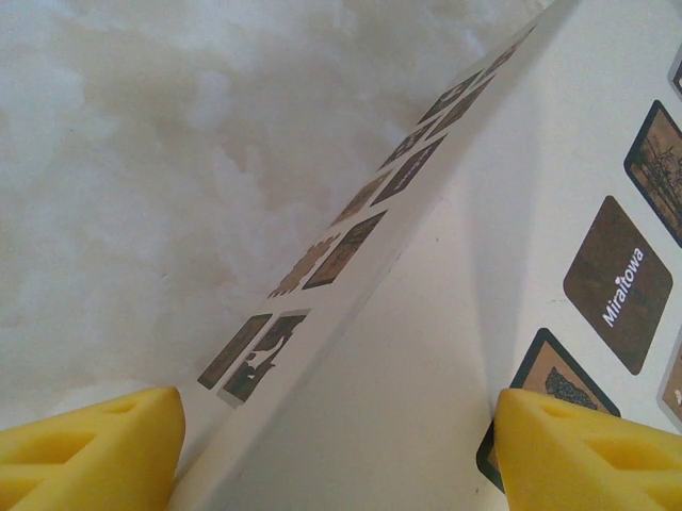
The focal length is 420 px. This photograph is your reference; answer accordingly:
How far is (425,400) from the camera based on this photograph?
8.9cm

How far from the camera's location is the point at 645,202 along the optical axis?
129 mm

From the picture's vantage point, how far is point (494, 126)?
0.355 feet

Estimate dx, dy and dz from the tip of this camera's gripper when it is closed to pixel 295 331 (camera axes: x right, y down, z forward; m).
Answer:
(-0.010, -0.016, 0.009)

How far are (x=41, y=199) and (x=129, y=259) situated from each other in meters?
0.032

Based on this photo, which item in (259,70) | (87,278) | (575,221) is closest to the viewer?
(575,221)

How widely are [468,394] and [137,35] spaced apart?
16.3cm

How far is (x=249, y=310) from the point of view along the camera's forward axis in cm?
15.6

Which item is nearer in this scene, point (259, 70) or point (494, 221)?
point (494, 221)

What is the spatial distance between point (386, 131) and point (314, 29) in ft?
0.182

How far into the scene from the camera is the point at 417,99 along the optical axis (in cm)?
20.9

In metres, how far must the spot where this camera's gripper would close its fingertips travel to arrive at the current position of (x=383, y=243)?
0.040

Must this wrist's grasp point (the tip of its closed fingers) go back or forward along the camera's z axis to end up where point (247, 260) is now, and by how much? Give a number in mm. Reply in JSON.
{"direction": "forward", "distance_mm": 65}

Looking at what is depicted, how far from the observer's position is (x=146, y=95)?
15.1cm

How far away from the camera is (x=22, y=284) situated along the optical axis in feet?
0.416

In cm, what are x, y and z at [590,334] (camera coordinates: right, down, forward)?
(6.8, 2.0, 11.0)

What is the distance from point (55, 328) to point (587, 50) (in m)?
0.186

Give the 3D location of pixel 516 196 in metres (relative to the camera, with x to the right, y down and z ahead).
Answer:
(0.047, -0.016, 0.107)

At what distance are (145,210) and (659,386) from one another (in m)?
0.170

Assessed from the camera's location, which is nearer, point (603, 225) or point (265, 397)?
point (265, 397)

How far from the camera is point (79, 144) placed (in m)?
0.139

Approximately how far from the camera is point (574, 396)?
104 mm

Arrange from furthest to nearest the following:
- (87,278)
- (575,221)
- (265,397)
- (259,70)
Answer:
(259,70), (87,278), (575,221), (265,397)

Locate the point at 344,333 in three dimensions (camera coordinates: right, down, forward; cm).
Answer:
(0.2, 1.5, 8.4)

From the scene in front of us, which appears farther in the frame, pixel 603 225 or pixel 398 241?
pixel 603 225

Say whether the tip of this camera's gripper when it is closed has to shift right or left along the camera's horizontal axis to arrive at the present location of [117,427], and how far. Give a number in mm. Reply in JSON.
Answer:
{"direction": "left", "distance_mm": 38}

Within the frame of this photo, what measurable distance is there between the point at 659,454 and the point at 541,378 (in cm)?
3.5
